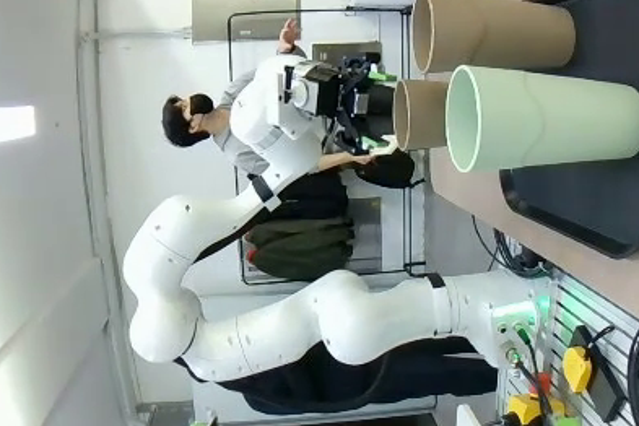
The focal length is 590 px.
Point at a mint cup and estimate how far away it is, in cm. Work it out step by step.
Position in the image: (545, 119)
Edges: (545, 75), (545, 165)
Span in pixels = 165 - 75 = 90 px
Physical span ≈ 7.2 cm
Distance = focal length * physical span / span in pixels = 590 * 7.2 / 90 = 47.2 cm
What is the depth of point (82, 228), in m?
4.15
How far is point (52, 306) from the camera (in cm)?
351.8
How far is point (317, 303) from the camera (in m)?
1.06
